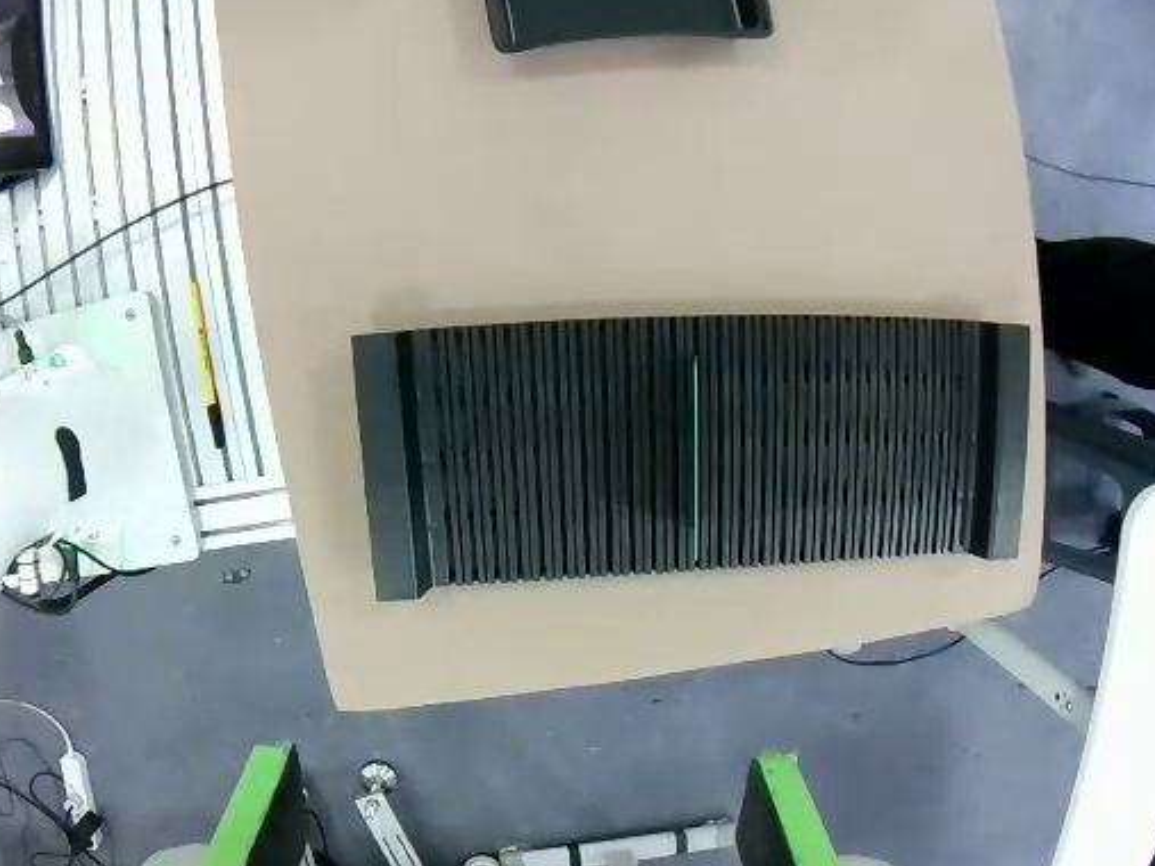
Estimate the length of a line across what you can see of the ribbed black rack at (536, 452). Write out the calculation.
True size ~ 17.6 cm
Edges: (687, 318), (705, 568)
Size in the image = sqrt((705 - 687)**2 + (568 - 318)**2) = 251 px
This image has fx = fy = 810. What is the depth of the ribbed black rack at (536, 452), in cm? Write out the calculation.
Depth = focal length * true size / size in the image = 810 * 17.6 / 251 = 56.8 cm
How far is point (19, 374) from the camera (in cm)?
64.0
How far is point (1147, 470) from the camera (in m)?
1.121
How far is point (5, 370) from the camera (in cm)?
64.8
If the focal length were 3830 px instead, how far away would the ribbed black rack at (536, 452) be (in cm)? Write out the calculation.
Depth = focal length * true size / size in the image = 3830 * 17.6 / 251 = 268.6 cm
